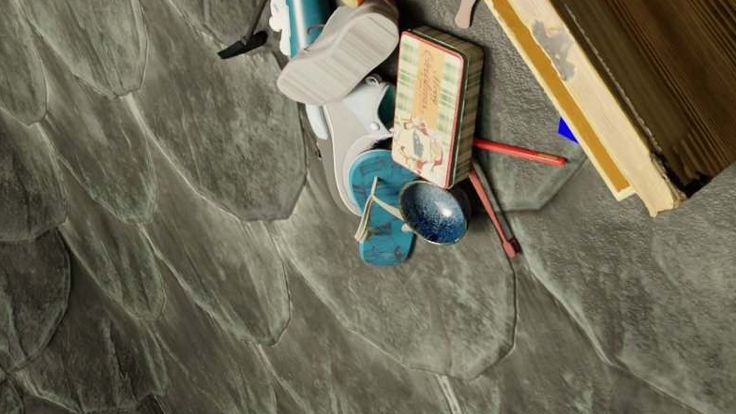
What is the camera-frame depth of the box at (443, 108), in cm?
117.0
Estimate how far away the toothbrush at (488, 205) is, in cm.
122.7
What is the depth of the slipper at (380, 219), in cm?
134.3
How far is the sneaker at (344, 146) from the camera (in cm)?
131.9
